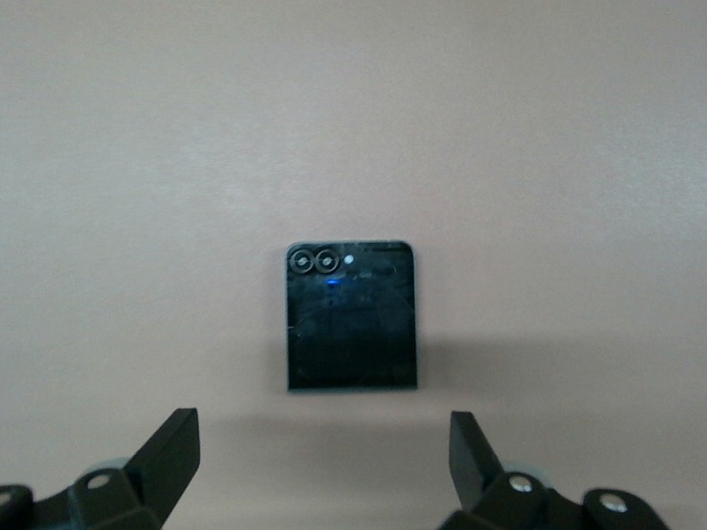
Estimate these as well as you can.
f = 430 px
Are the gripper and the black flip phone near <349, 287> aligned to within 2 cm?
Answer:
Nope
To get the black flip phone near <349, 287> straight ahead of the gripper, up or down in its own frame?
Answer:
up
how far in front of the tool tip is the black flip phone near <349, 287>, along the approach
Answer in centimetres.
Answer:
8.1
